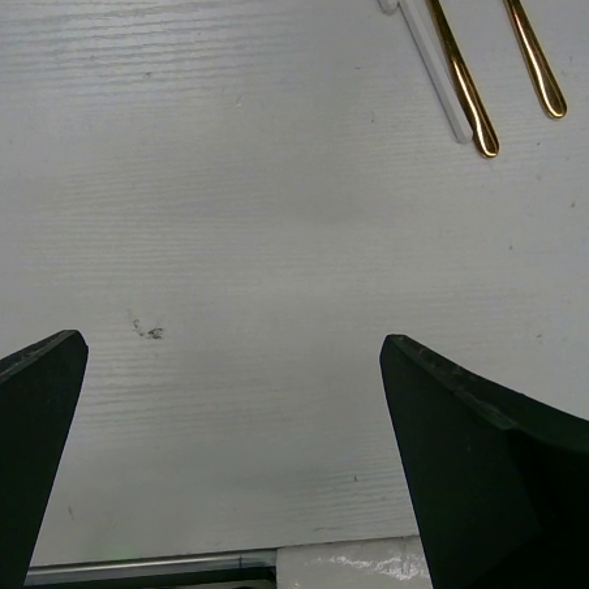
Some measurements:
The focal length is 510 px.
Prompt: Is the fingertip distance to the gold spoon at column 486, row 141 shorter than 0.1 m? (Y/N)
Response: N

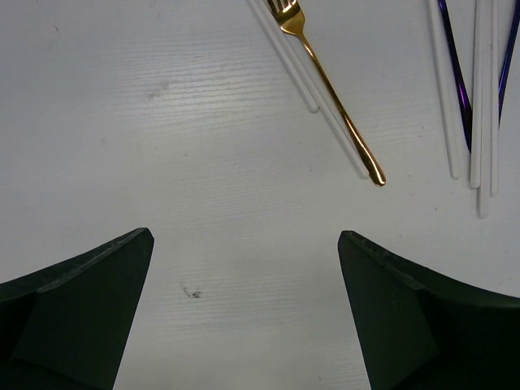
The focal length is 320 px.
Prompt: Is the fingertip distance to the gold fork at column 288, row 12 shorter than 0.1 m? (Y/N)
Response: N

